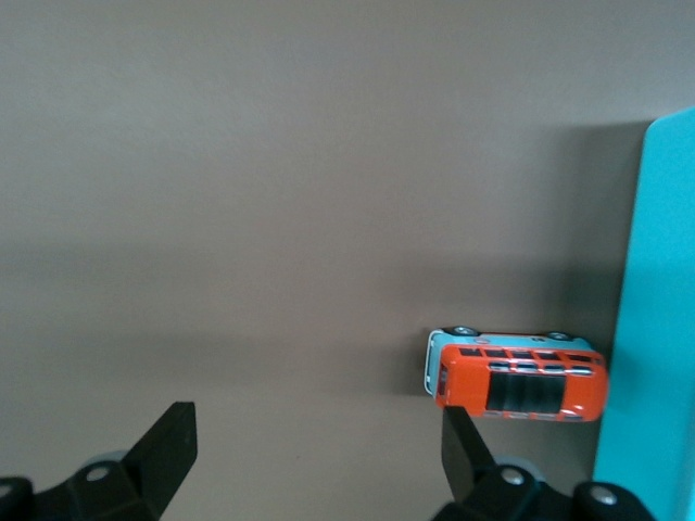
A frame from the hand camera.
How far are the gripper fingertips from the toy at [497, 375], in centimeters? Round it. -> Roughly 15 centimetres.
